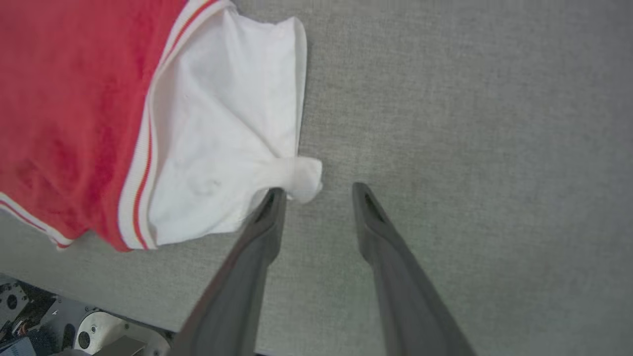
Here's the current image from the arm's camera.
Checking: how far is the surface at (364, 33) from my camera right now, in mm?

About 132mm.

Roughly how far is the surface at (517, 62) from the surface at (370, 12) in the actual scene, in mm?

About 85mm.

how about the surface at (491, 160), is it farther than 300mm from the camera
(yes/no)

No.

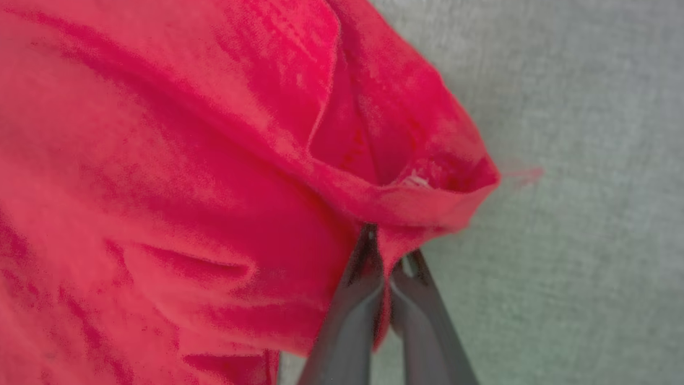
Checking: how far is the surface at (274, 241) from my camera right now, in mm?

About 100mm.

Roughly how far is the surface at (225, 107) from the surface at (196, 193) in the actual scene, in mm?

About 25mm.

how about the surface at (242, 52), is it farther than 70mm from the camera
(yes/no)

Yes.

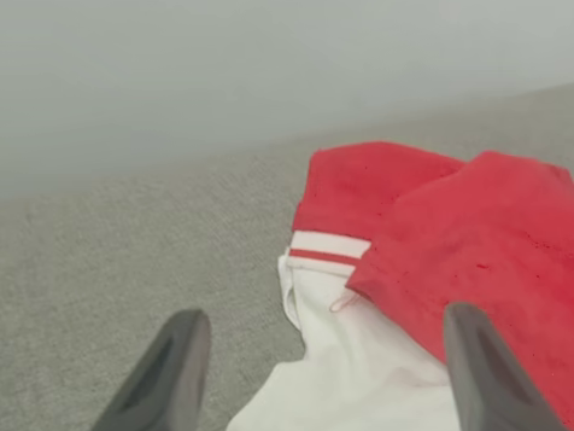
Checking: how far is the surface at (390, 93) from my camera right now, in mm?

About 622mm.

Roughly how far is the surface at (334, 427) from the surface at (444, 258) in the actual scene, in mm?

About 76mm.

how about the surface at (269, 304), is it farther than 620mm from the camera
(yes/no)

No.

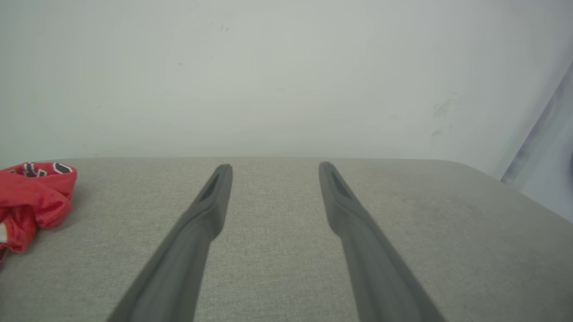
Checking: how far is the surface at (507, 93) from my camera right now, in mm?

About 783mm.

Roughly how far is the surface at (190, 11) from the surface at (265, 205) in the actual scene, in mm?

About 473mm.

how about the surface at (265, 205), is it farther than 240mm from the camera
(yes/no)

Yes.

